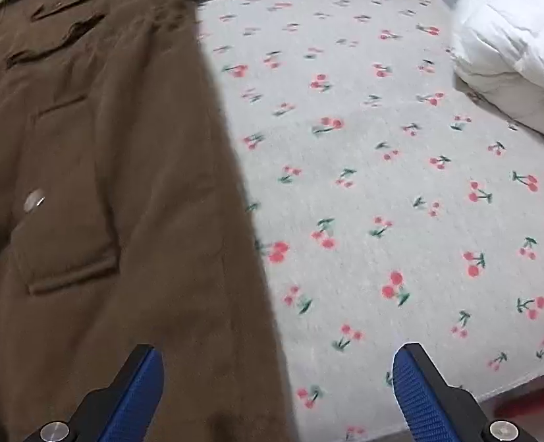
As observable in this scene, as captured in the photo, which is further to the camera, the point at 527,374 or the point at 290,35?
the point at 290,35

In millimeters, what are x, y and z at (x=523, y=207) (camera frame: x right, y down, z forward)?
(150, -10, 210)

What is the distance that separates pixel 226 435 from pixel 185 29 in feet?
0.900

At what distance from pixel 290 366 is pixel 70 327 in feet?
0.373

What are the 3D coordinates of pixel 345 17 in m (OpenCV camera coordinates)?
(0.061, -0.173, 0.310)

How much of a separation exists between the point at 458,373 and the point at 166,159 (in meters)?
0.199

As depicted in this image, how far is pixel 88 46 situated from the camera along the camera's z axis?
0.994ft

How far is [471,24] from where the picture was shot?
22.1 centimetres

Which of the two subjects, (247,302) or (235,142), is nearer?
(247,302)

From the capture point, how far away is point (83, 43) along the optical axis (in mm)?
308

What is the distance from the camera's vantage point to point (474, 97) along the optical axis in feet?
0.834

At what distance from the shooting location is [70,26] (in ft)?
1.084

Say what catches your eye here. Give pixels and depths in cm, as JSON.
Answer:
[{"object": "cherry-print cloth", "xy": [408, 204], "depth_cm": 22.1}]

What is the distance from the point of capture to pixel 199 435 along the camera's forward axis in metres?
0.151

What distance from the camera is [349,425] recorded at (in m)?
0.183

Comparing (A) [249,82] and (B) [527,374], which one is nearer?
(B) [527,374]

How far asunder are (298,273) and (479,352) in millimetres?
106

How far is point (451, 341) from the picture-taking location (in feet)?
0.612
